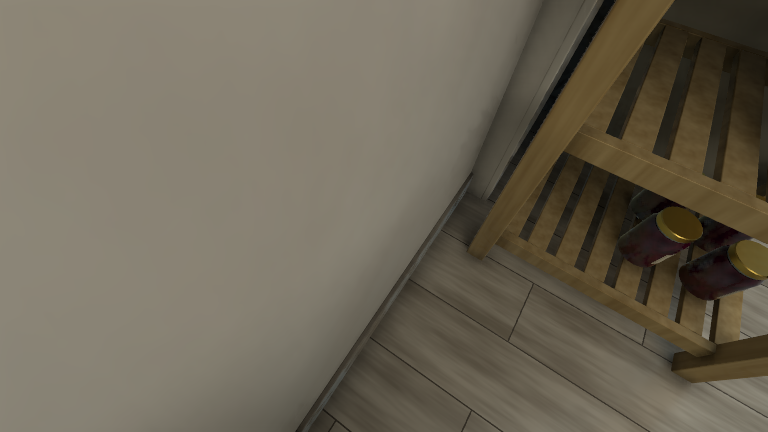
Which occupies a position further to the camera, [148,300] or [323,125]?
[323,125]

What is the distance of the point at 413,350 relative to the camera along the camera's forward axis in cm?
66.9

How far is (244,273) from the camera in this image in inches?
6.35

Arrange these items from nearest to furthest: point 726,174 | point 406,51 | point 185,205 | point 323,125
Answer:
point 185,205 → point 323,125 → point 406,51 → point 726,174

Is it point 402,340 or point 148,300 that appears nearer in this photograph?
point 148,300

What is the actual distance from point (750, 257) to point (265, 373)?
773mm

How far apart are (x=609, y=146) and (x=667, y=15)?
430 mm

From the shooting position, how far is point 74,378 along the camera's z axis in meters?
0.106

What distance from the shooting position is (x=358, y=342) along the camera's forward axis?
1.973 ft

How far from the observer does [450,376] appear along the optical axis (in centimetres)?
64.7

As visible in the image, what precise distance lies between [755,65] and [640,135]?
12.06 inches

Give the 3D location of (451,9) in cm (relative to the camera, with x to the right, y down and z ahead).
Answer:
(4.3, -13.3, 21.3)

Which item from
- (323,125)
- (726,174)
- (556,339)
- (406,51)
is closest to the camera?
(323,125)

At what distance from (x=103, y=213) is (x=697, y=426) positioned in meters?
0.935

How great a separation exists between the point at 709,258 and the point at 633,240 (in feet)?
0.388

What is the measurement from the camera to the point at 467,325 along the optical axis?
2.292ft

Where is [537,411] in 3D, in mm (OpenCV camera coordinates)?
(288, 366, 622)

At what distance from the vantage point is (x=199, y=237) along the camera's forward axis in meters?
0.122

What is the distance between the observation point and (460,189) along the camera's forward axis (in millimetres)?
787

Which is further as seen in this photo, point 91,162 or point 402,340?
point 402,340

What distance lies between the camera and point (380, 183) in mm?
268

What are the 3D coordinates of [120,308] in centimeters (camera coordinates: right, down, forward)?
(-8.5, 3.0, 10.8)

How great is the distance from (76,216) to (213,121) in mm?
42
